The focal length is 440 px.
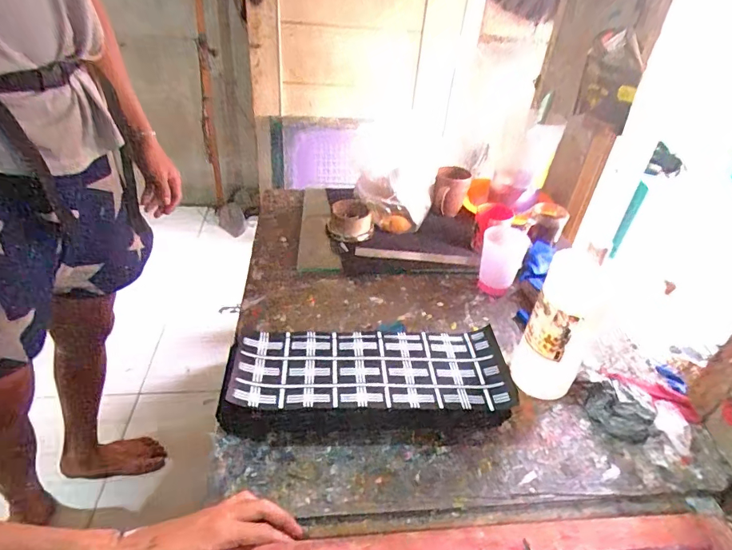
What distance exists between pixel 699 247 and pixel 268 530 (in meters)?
2.36

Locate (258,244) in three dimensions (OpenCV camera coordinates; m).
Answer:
(-0.221, -0.063, 0.915)

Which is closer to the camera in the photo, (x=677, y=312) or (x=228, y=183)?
(x=677, y=312)

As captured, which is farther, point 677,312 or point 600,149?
point 677,312

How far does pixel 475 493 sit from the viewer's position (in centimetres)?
51.0

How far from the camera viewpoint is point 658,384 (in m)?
0.65

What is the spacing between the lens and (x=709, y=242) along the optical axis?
205.2 cm

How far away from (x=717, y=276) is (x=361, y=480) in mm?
2274

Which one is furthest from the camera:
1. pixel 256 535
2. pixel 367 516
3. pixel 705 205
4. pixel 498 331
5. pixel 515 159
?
pixel 705 205

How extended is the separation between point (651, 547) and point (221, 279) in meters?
1.72

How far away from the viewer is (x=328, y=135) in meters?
1.94

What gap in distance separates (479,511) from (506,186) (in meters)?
0.76

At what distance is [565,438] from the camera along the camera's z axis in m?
0.58

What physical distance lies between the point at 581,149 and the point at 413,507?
806mm

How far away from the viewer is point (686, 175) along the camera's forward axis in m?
1.97

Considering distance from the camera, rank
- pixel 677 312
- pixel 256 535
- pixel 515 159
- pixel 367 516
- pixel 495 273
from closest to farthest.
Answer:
pixel 256 535, pixel 367 516, pixel 495 273, pixel 515 159, pixel 677 312

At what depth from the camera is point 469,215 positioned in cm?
101.0

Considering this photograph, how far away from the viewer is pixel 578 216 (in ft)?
3.33

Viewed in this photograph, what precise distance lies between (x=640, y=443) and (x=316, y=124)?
1.66 m

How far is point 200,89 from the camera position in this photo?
201.0 centimetres

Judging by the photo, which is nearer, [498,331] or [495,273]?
[498,331]

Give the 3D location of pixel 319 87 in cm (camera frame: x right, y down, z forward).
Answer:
(-21.7, -86.8, 206.1)

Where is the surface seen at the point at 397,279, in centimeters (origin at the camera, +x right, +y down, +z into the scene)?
(5.8, 0.8, 82.1)
